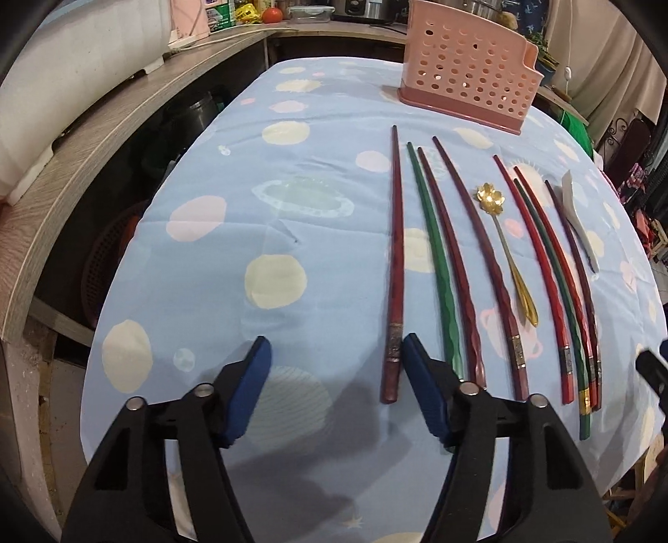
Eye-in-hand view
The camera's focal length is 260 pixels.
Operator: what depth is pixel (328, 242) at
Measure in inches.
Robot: 6.1 in
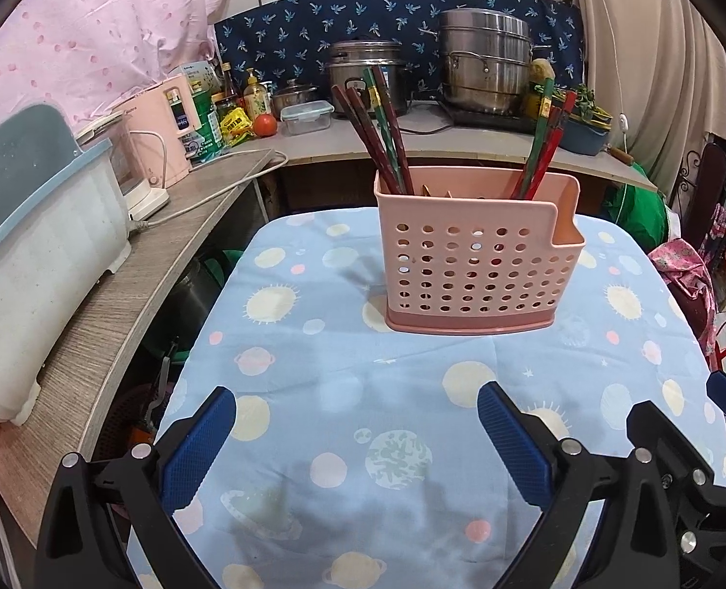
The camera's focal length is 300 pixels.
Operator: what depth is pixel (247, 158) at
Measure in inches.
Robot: 22.4 in
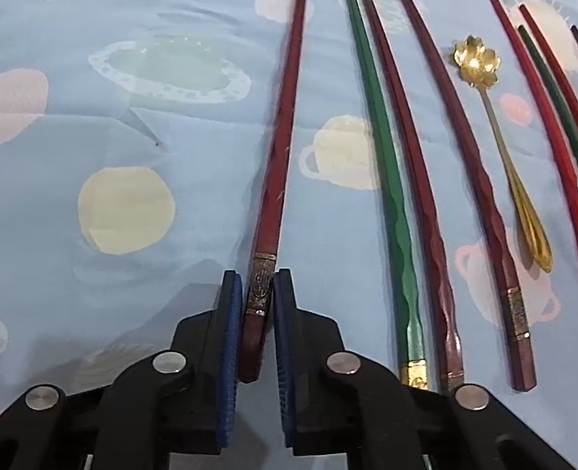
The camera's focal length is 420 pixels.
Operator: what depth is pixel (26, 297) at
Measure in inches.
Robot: 4.9 in
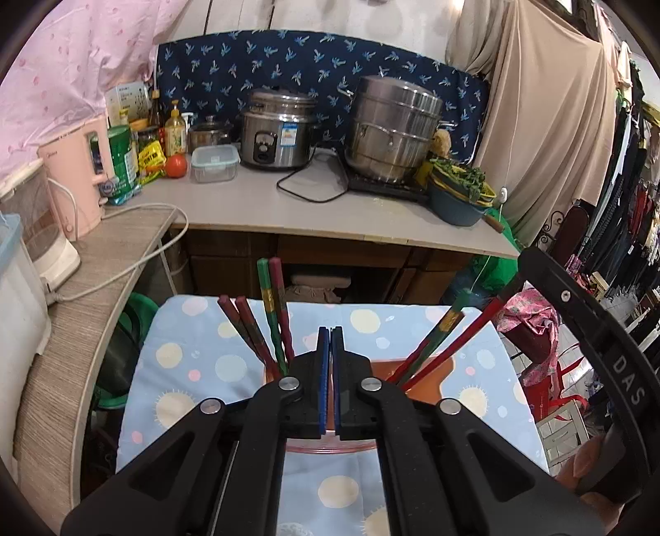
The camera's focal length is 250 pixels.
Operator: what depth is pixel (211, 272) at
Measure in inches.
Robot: 30.0 in
